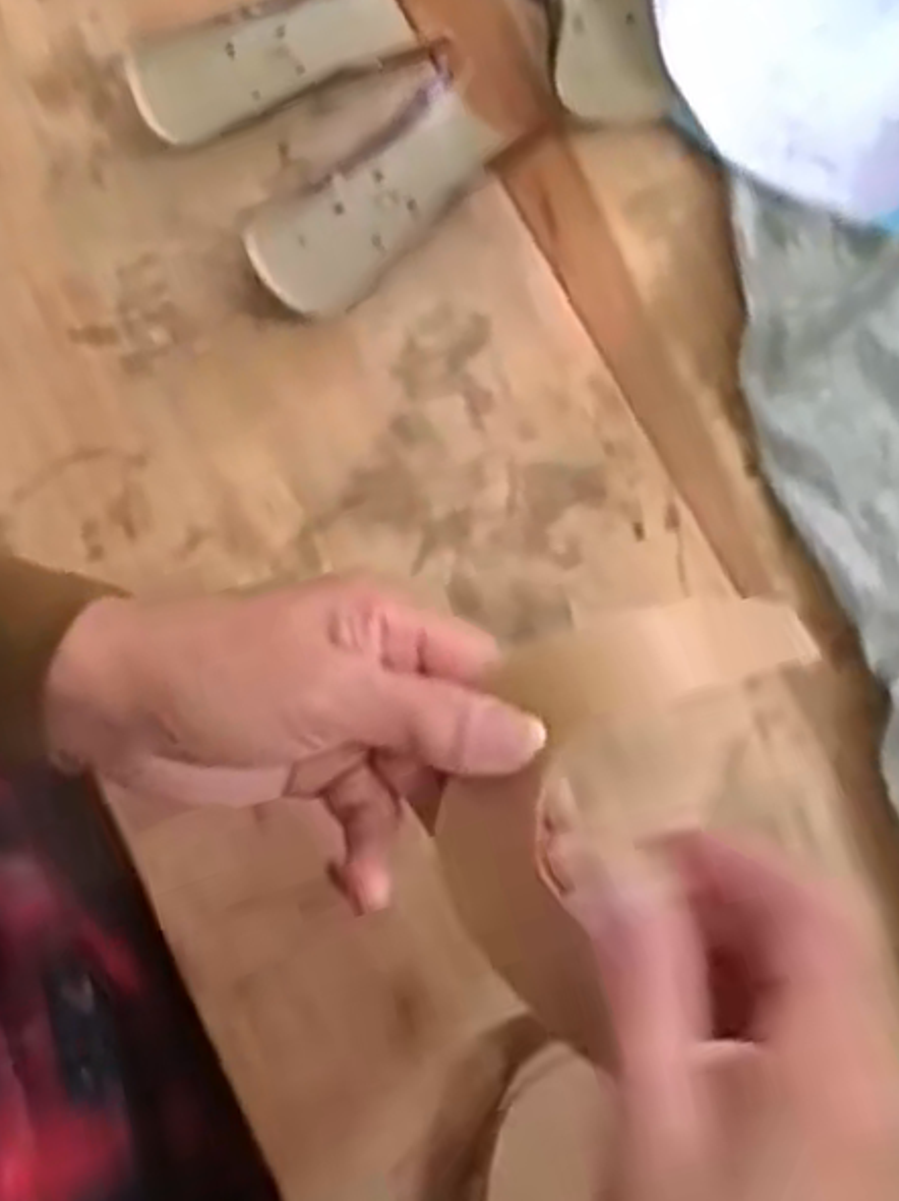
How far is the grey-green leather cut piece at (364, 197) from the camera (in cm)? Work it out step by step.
Endpoints: (266, 290), (485, 122)
Physical size ≈ 10.5 cm
Size in pixels = √((485 - 266)² + (290 - 122)²) = 276 px
Focal length ≈ 1260 px
Distance = focal length × physical size / size in pixels = 1260 × 10.5 / 276 = 47.9 cm
